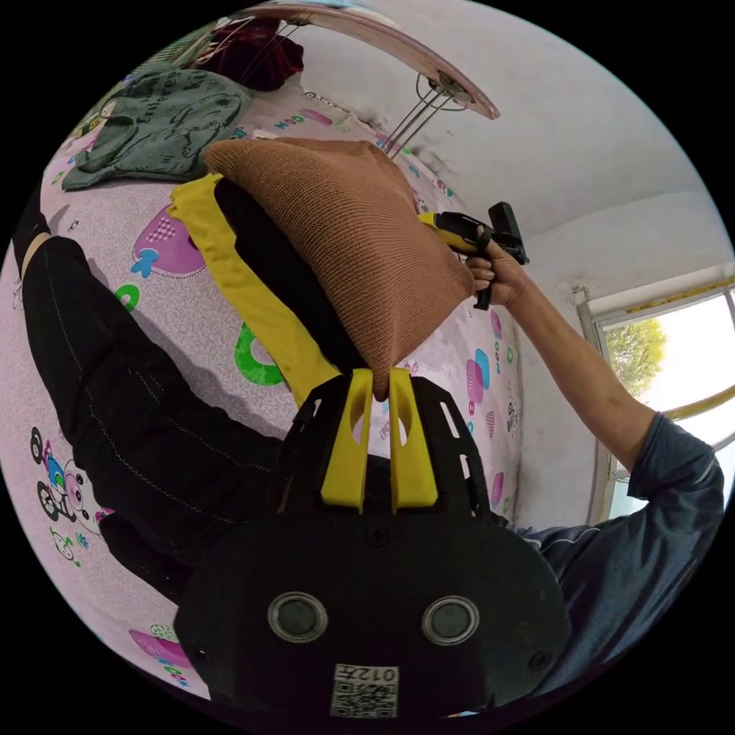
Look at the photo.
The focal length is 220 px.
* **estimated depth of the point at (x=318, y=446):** 7.6 cm
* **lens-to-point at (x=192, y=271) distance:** 26.2 cm
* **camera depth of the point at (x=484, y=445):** 81.1 cm
